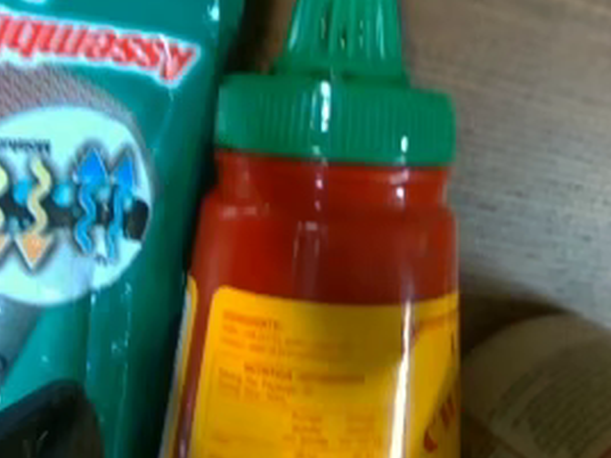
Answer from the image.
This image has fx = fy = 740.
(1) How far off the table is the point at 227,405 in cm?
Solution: Approximately 3.9 cm
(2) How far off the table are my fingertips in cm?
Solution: Approximately 6.3 cm
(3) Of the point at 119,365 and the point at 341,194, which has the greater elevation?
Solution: The point at 341,194
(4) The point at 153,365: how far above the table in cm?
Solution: Approximately 1.7 cm
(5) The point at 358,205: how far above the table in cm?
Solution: Approximately 3.9 cm
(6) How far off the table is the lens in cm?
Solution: Approximately 14.2 cm
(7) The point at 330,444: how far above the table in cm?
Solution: Approximately 4.8 cm
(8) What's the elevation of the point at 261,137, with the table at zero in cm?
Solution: Approximately 3.0 cm
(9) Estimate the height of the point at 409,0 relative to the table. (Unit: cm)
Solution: Approximately 0.0 cm
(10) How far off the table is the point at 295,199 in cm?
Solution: Approximately 3.6 cm
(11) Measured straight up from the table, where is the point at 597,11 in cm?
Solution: Approximately 0.0 cm
